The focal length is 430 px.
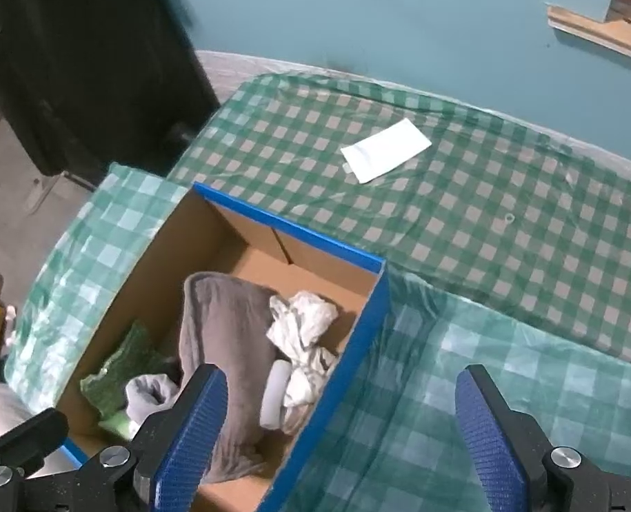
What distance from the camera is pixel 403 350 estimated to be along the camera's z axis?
418 millimetres

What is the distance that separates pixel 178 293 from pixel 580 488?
46.0 cm

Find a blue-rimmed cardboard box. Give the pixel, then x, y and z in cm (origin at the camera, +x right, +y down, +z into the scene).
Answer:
(292, 229), at (-2.1, -2.4, 38.6)

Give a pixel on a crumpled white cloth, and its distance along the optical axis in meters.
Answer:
(302, 326), 0.414 meters

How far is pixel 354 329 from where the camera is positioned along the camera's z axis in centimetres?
32.3

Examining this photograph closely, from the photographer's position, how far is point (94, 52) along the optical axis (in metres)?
0.89

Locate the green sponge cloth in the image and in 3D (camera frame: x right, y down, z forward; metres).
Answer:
(119, 364), at (-0.201, 0.109, 0.393)

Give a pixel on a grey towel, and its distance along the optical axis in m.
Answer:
(223, 330), 0.392 m

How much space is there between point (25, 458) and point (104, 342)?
28.6cm

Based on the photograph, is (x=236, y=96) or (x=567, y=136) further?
(x=236, y=96)

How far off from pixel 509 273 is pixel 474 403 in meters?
0.73

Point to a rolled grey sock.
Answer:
(147, 395)

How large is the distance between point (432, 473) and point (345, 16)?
89.0 cm

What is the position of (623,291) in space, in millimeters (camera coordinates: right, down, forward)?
(614, 69, 687)

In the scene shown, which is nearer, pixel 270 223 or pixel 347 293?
pixel 270 223

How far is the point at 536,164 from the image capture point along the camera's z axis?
845mm

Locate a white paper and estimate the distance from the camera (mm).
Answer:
(386,149), 942 mm

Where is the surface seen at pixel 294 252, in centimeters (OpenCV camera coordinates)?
(-2.2, -0.4, 44.4)

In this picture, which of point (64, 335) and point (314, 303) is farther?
point (64, 335)

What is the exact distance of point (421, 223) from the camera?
832 mm

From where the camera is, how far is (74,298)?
525mm

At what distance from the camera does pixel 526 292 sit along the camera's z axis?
28.89 inches

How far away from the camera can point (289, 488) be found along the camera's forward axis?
14.17 inches
